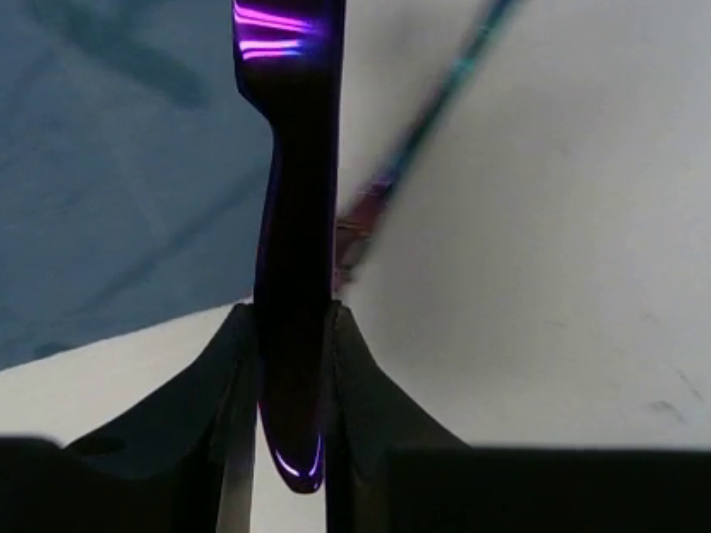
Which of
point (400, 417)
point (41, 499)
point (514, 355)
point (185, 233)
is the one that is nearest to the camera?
point (41, 499)

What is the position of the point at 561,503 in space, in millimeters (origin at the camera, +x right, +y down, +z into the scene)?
(10, 11, 33)

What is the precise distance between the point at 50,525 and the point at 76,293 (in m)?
0.196

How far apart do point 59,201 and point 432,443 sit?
6.57 inches

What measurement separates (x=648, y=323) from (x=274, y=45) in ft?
0.550

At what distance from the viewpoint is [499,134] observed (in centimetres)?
19.9

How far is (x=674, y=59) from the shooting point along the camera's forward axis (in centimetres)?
19.0

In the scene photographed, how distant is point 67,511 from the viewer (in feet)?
0.134

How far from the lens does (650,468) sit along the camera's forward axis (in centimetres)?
3.4

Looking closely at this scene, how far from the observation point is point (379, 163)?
0.662ft

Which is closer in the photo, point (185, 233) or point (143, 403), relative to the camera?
point (143, 403)

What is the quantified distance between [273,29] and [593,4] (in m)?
0.109

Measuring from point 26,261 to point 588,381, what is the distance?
0.194m

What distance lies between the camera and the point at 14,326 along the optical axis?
0.225 metres

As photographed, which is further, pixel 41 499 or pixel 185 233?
pixel 185 233

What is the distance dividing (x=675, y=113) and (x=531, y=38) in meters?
0.049

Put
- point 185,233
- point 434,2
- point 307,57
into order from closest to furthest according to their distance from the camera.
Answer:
point 307,57 → point 434,2 → point 185,233

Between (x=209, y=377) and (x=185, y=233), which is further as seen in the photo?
(x=185, y=233)

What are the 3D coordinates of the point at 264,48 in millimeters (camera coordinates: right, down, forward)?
(-16, -38, 116)

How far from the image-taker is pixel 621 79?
19.2 cm

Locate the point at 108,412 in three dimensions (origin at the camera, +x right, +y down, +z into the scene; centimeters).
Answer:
(-9.0, 5.3, 24.2)

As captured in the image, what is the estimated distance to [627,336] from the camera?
0.753 ft

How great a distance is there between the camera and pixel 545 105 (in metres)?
0.195
